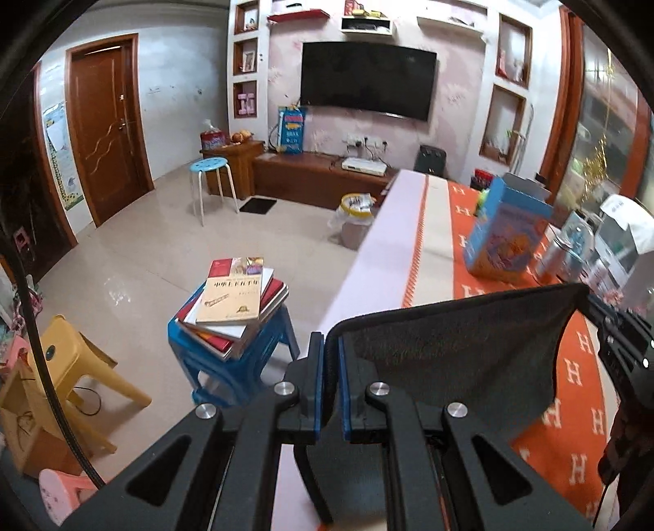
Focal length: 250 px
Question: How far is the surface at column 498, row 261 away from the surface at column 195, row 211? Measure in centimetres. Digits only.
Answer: 227.8

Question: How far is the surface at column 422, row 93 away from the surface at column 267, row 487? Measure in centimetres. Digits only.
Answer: 214.4

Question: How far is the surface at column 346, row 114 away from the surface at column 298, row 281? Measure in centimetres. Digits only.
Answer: 150.0

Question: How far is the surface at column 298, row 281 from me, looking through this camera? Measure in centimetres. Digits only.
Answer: 144.0

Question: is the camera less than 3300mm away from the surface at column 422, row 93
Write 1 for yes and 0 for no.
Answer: 1

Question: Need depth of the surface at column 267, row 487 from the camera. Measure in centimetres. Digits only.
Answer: 4.2

